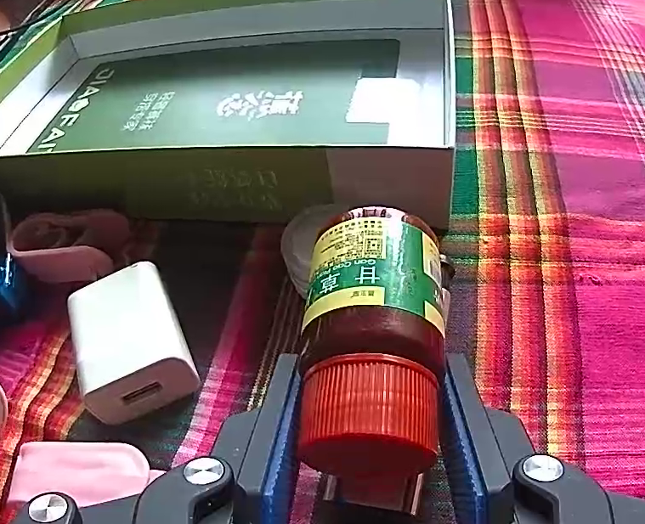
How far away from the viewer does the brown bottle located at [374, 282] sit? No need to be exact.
11 centimeters or so.
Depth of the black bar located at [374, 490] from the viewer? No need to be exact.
Depth: 11 centimeters.
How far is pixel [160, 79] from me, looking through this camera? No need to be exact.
Pixel [160, 79] sits about 27 centimeters away.
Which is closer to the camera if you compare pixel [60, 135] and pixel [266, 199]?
Pixel [266, 199] is closer.
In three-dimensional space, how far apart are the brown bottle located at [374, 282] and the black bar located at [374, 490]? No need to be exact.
Around 5 centimeters.
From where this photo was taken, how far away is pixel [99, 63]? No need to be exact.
Approximately 30 centimeters.
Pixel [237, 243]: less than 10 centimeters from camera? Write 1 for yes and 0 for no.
0
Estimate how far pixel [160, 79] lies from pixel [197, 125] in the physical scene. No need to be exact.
They're about 6 centimeters apart.
